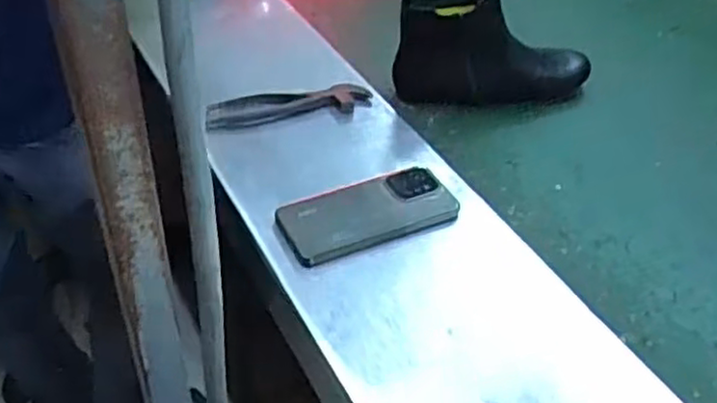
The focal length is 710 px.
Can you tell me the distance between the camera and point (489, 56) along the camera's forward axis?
874 mm

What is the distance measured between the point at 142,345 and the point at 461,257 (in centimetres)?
31.6

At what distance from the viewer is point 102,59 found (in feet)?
1.089

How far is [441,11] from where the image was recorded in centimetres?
82.3

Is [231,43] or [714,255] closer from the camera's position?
[714,255]

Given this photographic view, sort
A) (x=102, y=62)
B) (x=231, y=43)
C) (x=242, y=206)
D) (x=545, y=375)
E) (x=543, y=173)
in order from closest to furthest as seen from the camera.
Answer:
(x=102, y=62), (x=545, y=375), (x=242, y=206), (x=543, y=173), (x=231, y=43)

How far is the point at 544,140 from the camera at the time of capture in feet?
2.890

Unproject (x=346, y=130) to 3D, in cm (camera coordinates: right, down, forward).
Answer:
(-1.4, -8.2, 82.6)

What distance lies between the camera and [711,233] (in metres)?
0.755

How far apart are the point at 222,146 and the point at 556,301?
398 millimetres

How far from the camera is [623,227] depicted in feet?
2.487

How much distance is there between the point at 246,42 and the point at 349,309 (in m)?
0.440

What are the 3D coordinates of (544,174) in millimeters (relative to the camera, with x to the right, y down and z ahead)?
(214, -32, 820)

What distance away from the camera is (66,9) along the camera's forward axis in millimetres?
309

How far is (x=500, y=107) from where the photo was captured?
0.931 m

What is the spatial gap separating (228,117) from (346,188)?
0.617ft

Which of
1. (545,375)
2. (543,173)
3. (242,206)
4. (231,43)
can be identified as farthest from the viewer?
(231,43)

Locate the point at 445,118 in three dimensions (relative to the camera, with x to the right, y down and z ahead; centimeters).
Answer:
(11.0, -10.5, 90.2)

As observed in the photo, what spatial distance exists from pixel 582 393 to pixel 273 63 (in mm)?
546

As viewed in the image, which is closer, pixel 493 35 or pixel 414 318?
pixel 414 318

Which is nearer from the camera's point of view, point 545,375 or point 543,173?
point 545,375

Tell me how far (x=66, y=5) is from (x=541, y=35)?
0.899 m

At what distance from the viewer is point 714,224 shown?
765mm
